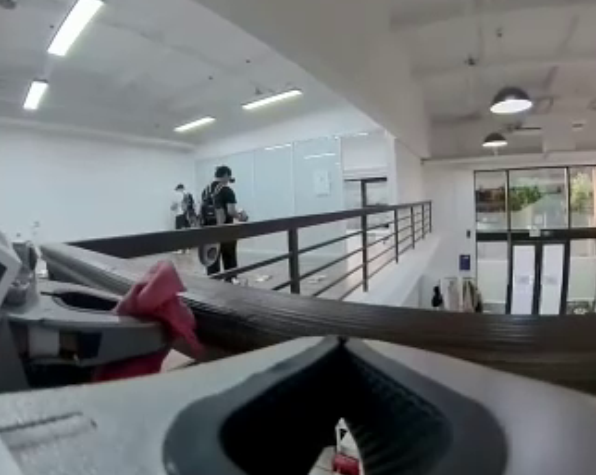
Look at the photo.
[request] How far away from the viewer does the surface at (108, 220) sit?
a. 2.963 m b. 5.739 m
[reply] b
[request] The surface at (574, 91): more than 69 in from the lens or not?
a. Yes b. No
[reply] a
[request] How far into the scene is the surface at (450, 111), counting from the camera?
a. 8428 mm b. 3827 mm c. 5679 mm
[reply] c
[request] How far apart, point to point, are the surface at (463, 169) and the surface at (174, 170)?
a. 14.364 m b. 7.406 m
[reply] b
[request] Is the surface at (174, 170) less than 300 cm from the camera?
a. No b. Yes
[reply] a
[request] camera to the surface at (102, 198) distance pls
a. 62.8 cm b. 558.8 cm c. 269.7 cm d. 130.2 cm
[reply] b
